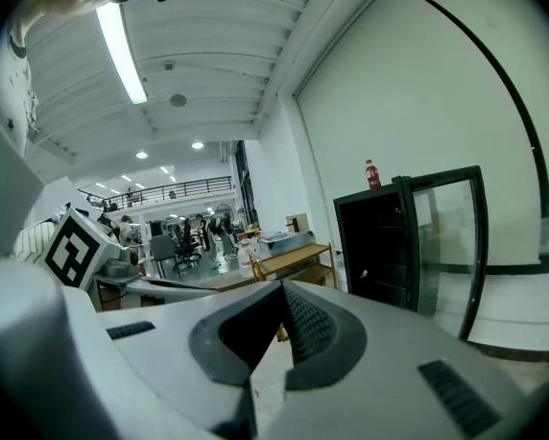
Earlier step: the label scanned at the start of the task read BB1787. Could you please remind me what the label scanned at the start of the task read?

The label scanned at the start of the task read BB1787.

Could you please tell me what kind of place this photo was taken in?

It looks like a large indoor workshop or lab with white walls and a high ceiling.

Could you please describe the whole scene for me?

The view looks past a gripper with dark, ridged fingers into a bright room with a high white ceiling. On the right, a black fridge-like cabinet has its glass door open, with a red-labelled bottle on top. Further back there are a wooden stand, chairs, cluttered work areas and a railing along an upper level.

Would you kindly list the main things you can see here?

I can see a gripper, a black-and-white square marker, a bottle, a black cabinet with a glass door, a wooden stand, chairs and ceiling lights.

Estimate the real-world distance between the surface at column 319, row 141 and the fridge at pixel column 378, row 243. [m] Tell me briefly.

About 1.26 meters apart.

